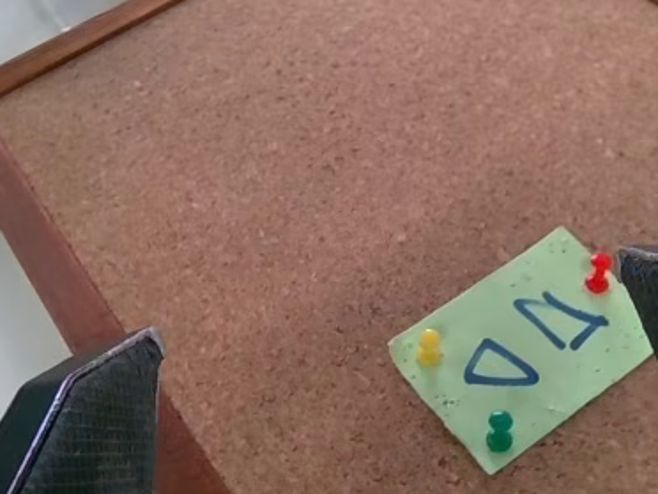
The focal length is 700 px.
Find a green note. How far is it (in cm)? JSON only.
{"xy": [520, 347], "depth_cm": 22.2}
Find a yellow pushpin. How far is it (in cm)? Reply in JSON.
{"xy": [430, 347], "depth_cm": 22.1}
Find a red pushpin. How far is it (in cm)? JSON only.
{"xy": [596, 271], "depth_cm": 23.2}
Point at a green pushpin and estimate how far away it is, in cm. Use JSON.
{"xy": [499, 427], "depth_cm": 20.6}
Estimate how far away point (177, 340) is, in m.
0.232
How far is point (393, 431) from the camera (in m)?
0.211
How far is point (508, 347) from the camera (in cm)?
22.3
